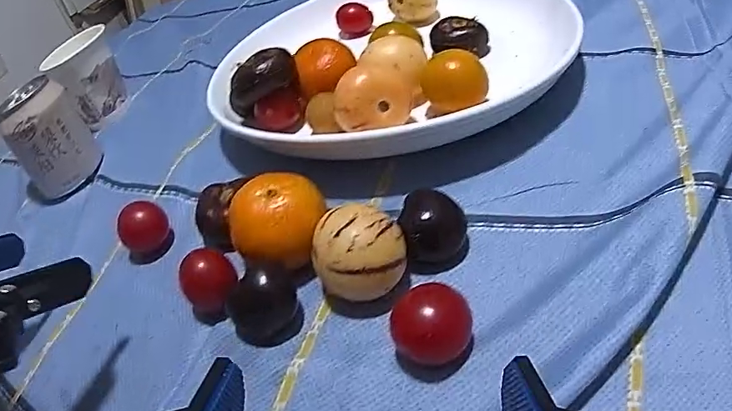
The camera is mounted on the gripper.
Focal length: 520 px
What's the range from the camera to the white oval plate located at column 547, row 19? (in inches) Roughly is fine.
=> around 13 inches
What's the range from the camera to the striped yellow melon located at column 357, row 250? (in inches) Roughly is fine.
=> around 8 inches
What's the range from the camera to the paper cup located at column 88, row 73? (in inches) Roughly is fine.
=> around 15 inches
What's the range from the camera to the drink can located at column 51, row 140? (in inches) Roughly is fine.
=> around 13 inches
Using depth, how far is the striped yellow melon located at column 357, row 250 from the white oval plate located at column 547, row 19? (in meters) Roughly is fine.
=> around 0.24 meters
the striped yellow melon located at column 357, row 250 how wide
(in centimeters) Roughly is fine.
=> around 4 centimeters
